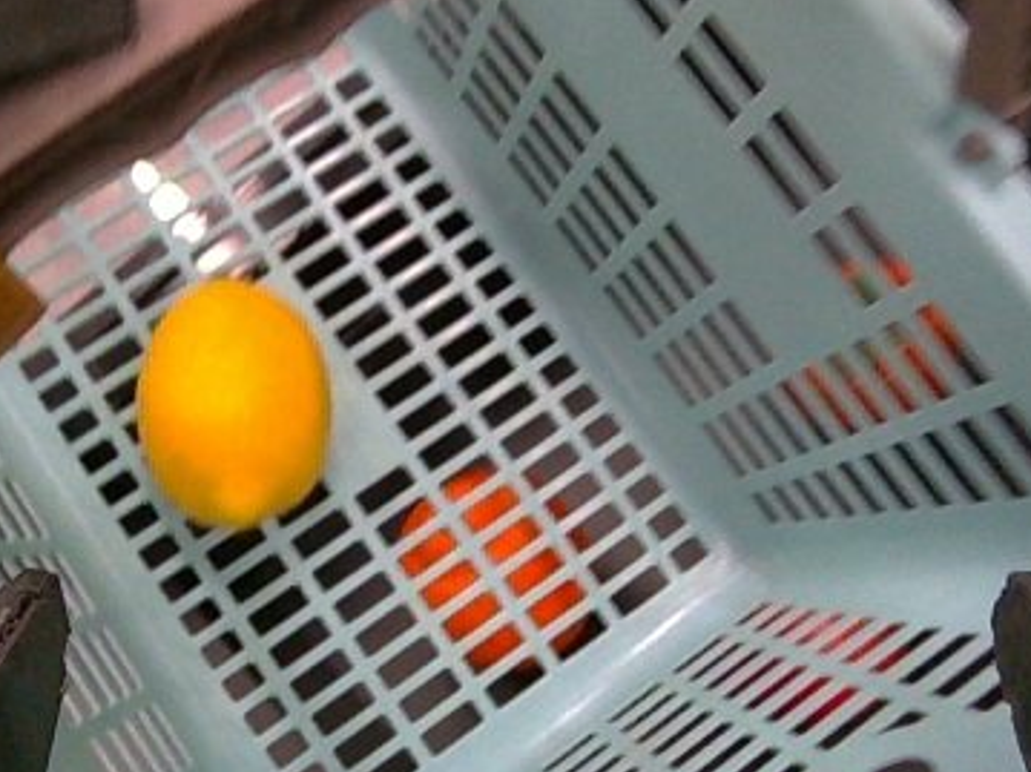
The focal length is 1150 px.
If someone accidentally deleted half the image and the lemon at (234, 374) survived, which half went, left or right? Right.
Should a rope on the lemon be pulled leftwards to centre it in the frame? No.
